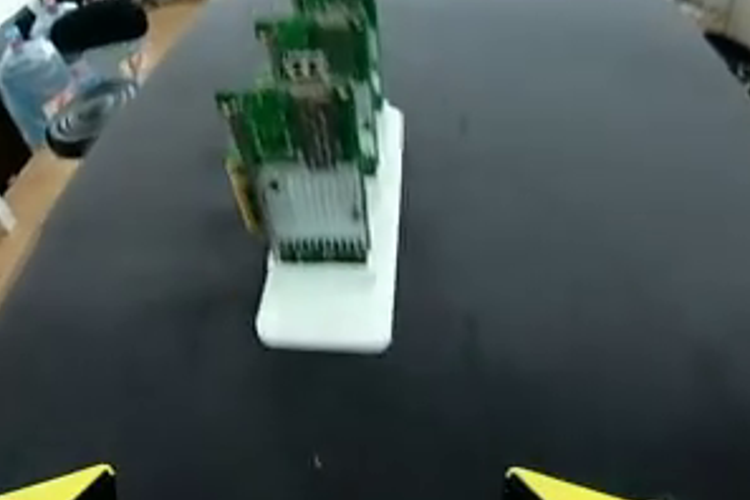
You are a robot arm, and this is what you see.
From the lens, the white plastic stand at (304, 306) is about 12.8 in away.
